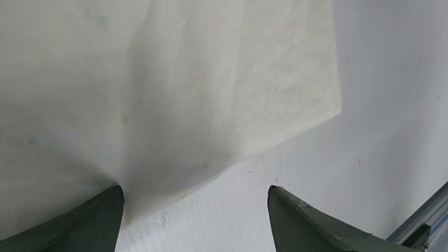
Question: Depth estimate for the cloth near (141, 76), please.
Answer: 129 mm

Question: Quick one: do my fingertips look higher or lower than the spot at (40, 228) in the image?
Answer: higher

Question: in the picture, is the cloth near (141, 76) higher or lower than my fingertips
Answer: higher

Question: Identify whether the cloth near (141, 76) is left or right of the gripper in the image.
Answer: left

